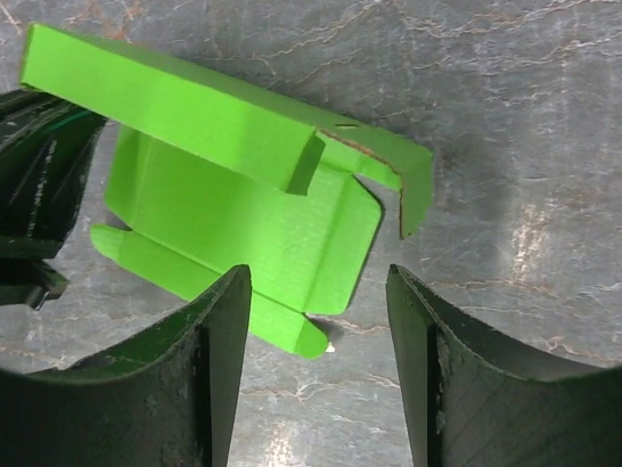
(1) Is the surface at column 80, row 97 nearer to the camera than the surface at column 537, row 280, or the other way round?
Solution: surface at column 80, row 97
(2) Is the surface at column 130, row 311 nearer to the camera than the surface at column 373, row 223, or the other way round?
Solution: surface at column 373, row 223
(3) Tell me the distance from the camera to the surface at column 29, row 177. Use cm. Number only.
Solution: 19
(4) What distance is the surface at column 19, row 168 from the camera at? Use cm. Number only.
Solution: 18
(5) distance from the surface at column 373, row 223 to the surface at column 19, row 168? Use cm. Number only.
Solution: 16
